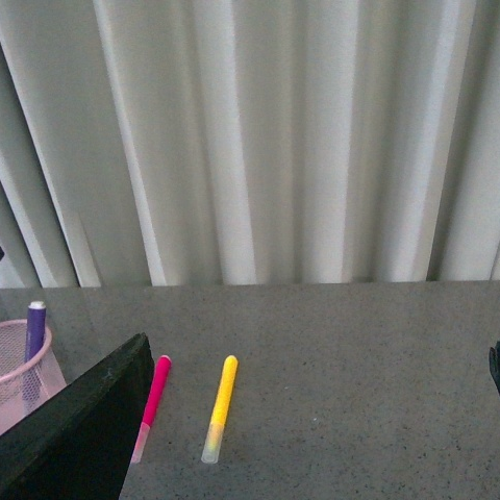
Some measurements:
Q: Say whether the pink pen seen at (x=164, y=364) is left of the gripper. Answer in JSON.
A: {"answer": true}
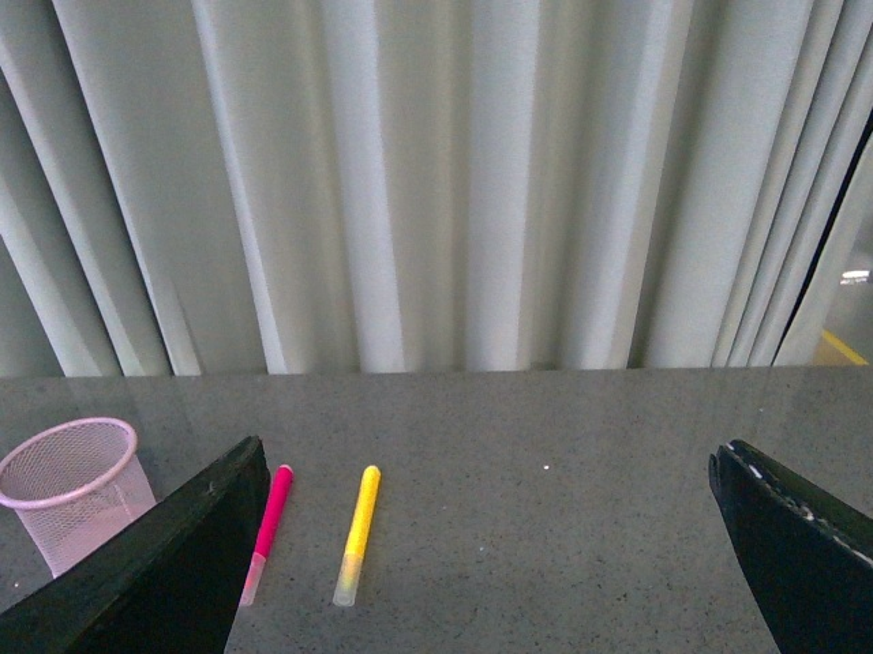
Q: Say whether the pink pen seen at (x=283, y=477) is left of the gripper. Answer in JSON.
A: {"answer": true}
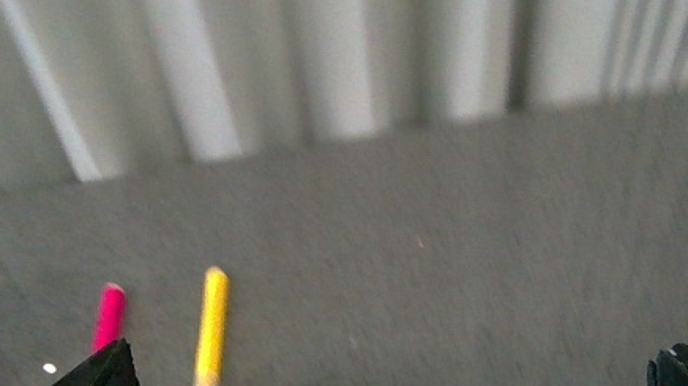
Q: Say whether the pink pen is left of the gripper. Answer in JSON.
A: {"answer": true}
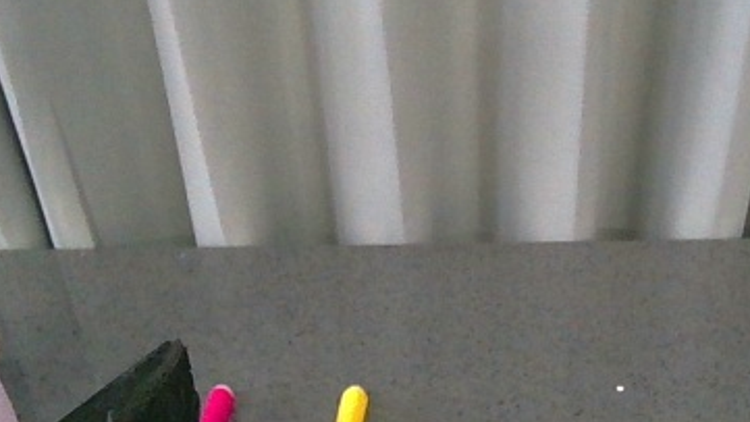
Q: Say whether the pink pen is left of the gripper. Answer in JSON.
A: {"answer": true}
